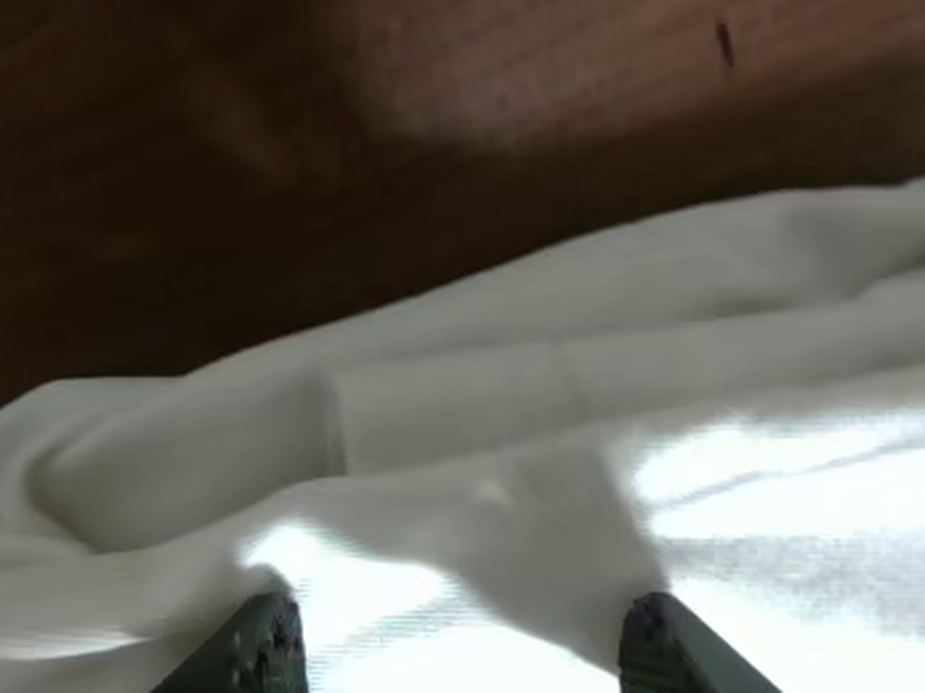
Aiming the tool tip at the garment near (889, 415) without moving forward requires 2.1 inches right and 0.6 inches up.
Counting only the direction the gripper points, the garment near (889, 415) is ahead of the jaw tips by 0.8 inches.
